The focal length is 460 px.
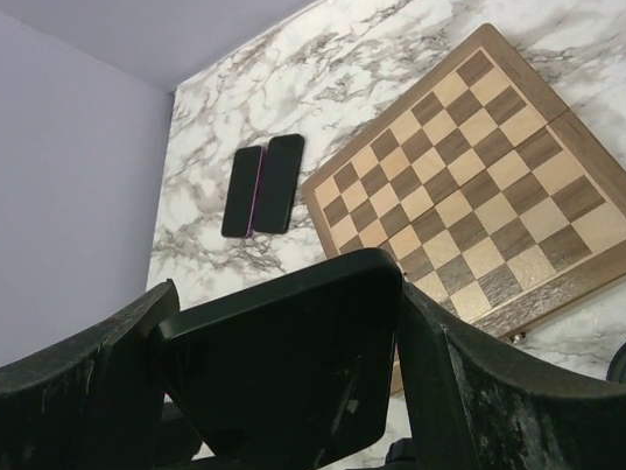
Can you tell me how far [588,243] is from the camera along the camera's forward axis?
1.215 ft

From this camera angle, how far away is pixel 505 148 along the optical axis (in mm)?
433

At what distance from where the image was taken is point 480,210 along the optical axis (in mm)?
436

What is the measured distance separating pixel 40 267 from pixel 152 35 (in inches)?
18.01

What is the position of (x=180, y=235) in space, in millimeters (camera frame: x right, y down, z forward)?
(-240, 0, 821)

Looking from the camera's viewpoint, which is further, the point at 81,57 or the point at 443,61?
the point at 81,57

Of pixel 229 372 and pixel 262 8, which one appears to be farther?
pixel 262 8

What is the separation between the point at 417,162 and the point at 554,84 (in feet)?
0.484

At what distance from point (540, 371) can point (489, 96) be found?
17.09 inches

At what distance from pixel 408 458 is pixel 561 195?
268 millimetres

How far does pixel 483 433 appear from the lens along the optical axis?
0.073 metres

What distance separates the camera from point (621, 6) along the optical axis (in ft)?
1.370

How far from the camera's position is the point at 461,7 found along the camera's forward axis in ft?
1.748

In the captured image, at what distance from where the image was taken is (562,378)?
0.073m

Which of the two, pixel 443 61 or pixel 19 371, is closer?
pixel 19 371

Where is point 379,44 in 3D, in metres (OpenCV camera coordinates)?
(0.088, -0.252, 0.605)

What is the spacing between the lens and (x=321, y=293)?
0.382ft
